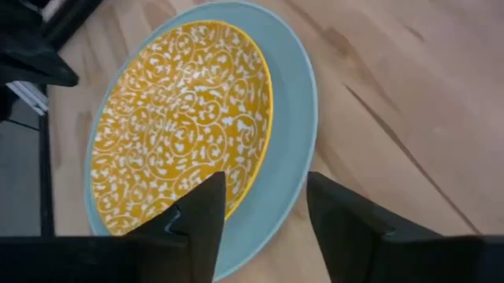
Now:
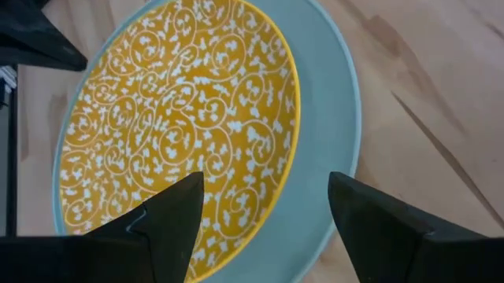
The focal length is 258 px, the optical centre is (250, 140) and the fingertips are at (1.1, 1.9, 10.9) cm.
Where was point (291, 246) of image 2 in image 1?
[271, 203]
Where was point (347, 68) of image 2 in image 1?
[306, 66]
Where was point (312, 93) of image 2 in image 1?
[282, 89]
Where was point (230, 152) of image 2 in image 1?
[225, 141]
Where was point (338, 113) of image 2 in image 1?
[301, 101]
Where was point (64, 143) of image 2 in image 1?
[93, 149]
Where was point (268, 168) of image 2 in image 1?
[253, 148]
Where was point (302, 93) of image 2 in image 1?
[273, 89]
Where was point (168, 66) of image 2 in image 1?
[174, 80]
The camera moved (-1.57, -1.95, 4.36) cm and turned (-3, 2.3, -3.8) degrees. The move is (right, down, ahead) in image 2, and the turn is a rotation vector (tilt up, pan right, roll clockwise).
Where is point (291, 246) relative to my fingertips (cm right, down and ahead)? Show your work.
Match in image 1: (271, 203)
Lens distortion: small
Without the rotation = (271, 203) rotated by (3, -2.3, 3.8) degrees = (257, 190)
Parallax in y = 190 - 246 = -56 px
Pixels from centre = 190 - 140 = 50 px
Depth = (focal length * move down - pixels from centre * move ahead) / parallax = (258 * (-1.95) - 50 * 4.36) / (-56) = (-503.1 - 218) / (-56) = -721.1 / (-56) = 12.9 cm
Right of the camera = (x - centre x) * depth / focal length = (291 - 250) * 12.9 / 258 = 2.0 cm
Down from the camera = (y - centre y) * depth / focal length = (246 - 140) * 12.9 / 258 = 5.3 cm
Offset = (right, down, depth) - fingertips = (2.0, 5.3, 12.9) - (1.1, 1.9, 10.9) = (0.9, 3.4, 2.0) cm
If I closed now, would that point be between the fingertips? no
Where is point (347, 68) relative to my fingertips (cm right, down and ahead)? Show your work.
Match in image 1: (306, 66)
Lens distortion: small
Without the rotation = (306, 66) rotated by (3, -2.3, 3.8) degrees = (301, 55)
Parallax in x = 301 - 347 = -46 px
Pixels from centre = 301 - 250 = 51 px
Depth = (focal length * move right - pixels from centre * move ahead) / parallax = (258 * (-1.57) - 51 * 4.36) / (-46) = (-405.06 - 222.36) / (-46) = -627.42 / (-46) = 13.6 cm
Right of the camera = (x - centre x) * depth / focal length = (347 - 250) * 13.6 / 258 = 5.1 cm
Down from the camera = (y - centre y) * depth / focal length = (68 - 140) * 13.6 / 258 = -3.8 cm
Offset = (right, down, depth) - fingertips = (5.1, -3.8, 13.6) - (1.1, 1.9, 10.9) = (4.0, -5.7, 2.7) cm
If I closed now, would that point be between the fingertips? no
